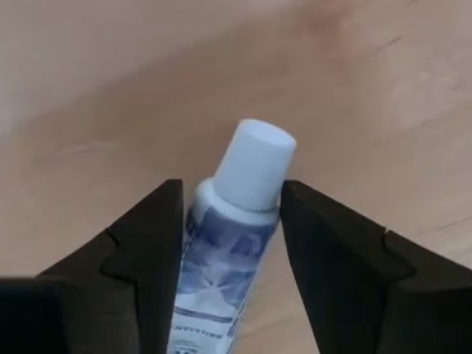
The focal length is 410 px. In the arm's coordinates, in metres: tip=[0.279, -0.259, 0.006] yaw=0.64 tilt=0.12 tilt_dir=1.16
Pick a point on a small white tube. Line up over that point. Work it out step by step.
Small white tube: pixel (225, 234)
Going straight down, the gripper lands at: (234, 201)
Gap right in the picture ≈ -0.004 m
Gap up in the picture ≈ -0.005 m
Picture right, in the arm's axes = (cos(yaw), sin(yaw)) = (cos(0.64), sin(0.64)) = (0.802, 0.597)
Picture up, in the arm's axes = (-sin(yaw), cos(yaw)) = (-0.597, 0.802)
Move = gap right · picture right + gap up · picture up = -0.004 · (0.802, 0.597) + (-0.005) · (-0.597, 0.802) = (0.000, -0.006) m
New position = tip + move = (0.279, -0.259) + (0.000, -0.006) = (0.279, -0.265) m
Distance to move = √(0.000² + (-0.006)²) = 0.006 m
Already lined up (within 0.02 m)? 0.006 < 0.02, so yes
